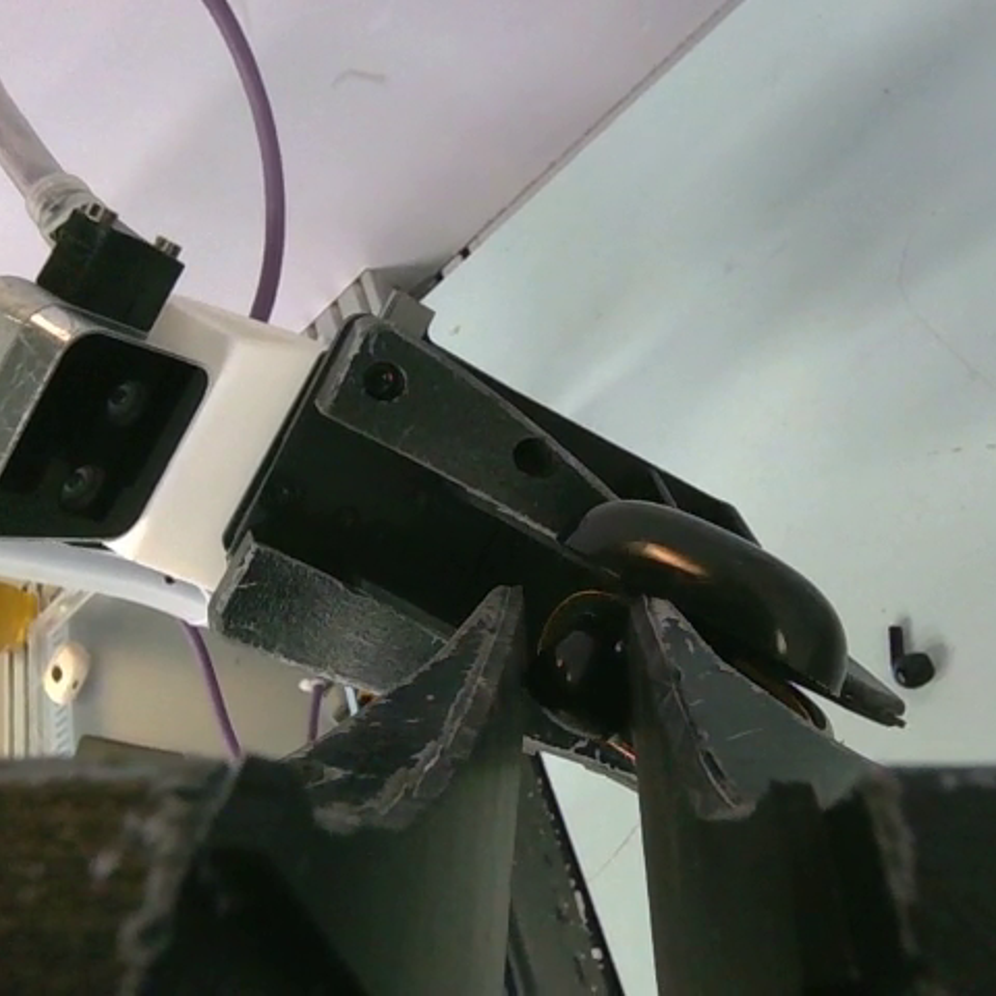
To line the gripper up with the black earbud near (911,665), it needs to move 5.9 inches right.
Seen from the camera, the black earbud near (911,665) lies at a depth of 15.8 inches.
